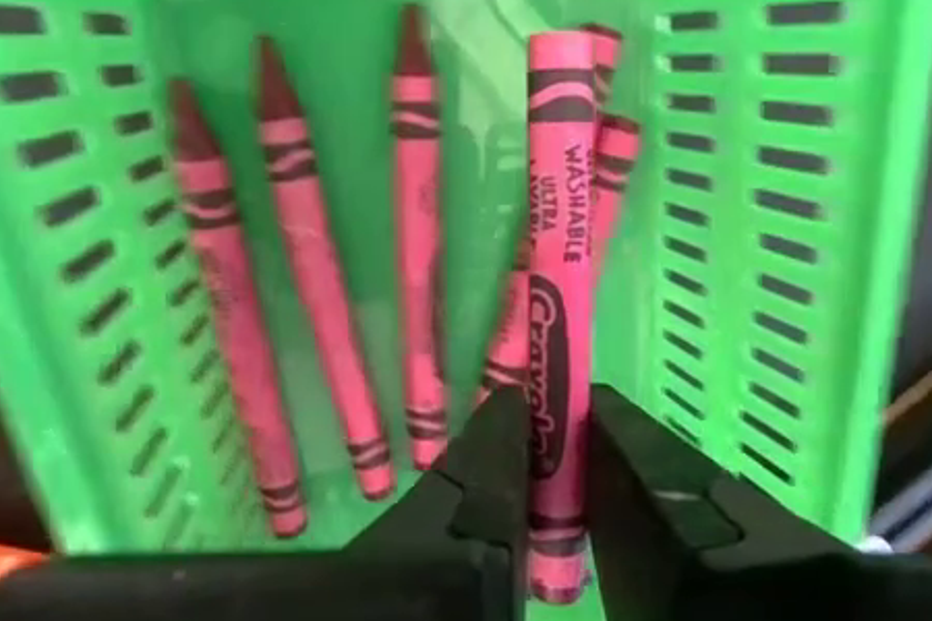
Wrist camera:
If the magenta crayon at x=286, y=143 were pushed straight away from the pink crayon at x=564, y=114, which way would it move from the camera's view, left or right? left
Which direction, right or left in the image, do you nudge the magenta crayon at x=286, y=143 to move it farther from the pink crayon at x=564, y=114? left
